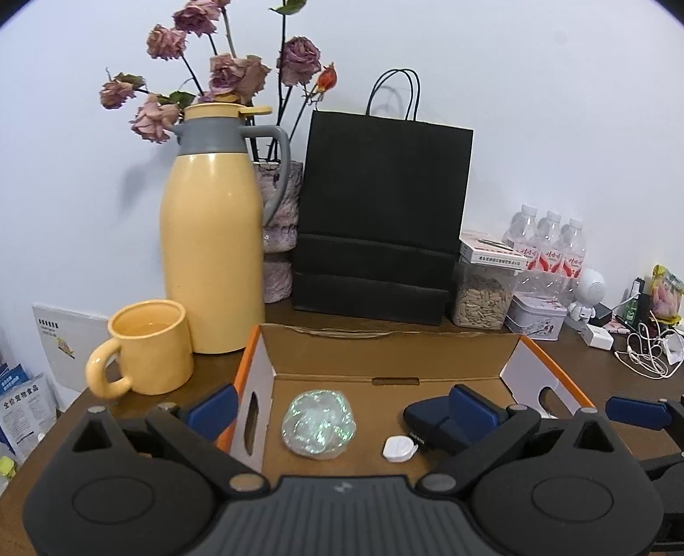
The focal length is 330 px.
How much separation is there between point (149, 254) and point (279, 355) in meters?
0.503

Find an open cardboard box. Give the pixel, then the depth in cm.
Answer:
(390, 351), 35.9 cm

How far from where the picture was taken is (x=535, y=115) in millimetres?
508

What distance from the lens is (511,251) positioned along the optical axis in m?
0.460

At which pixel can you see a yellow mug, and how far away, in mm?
[146, 349], 283 mm

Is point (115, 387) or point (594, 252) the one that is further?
point (594, 252)

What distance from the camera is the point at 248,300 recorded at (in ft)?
1.328

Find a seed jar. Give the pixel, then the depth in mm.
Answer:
[482, 294], 508 mm

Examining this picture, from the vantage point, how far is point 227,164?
350 mm

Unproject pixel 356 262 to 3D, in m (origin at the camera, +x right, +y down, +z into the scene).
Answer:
(0.023, -0.024, 0.518)

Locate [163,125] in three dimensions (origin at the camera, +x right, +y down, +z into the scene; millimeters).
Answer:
(-239, -212, 361)

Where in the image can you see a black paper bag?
(379,212)

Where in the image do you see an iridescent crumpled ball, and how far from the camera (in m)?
(319, 423), 0.237 m

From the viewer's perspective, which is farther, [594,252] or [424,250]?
[594,252]

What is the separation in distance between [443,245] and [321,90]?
0.954 ft

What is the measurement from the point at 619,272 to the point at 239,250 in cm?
82.3

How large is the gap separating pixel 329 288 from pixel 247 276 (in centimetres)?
16.8

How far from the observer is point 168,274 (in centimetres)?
36.5

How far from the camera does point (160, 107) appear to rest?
1.161ft

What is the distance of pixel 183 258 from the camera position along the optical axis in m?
0.352

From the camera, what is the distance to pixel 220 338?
385 millimetres

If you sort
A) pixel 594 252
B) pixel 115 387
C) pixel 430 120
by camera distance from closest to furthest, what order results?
pixel 115 387 < pixel 430 120 < pixel 594 252

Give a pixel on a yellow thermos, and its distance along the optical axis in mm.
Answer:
(212,239), 353 mm
